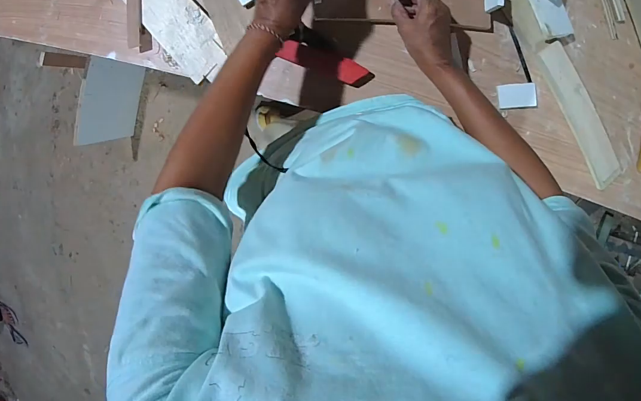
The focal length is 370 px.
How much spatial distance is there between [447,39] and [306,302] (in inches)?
13.77

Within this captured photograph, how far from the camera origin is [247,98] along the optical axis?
36.8 cm

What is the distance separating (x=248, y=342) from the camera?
18.6 cm

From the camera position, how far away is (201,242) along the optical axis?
0.874 feet

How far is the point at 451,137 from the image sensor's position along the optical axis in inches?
12.27

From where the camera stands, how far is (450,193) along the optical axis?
0.841 feet

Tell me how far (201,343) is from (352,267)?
104 mm

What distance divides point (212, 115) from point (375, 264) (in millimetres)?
222

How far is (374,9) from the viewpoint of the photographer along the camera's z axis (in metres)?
0.451

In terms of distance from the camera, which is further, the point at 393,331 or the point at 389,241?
the point at 389,241

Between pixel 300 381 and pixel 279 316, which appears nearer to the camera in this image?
pixel 300 381

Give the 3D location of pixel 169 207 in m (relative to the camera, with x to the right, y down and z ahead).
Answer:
(-0.124, 0.007, 0.285)

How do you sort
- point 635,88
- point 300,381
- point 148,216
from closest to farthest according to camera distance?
point 300,381 < point 148,216 < point 635,88

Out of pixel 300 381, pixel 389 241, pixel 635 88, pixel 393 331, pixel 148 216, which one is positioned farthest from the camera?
pixel 635 88

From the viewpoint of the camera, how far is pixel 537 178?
334mm

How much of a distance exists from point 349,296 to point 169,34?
47.4cm

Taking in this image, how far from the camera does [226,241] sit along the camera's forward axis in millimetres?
293

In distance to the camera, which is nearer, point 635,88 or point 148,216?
point 148,216

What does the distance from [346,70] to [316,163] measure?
23.5 cm

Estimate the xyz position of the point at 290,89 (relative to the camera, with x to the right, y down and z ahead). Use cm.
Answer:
(-4.3, -15.7, 50.7)

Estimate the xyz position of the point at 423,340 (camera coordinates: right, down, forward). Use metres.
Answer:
(0.054, 0.076, 0.183)

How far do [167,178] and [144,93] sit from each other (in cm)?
118.0

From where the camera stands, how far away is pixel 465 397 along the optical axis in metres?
0.159
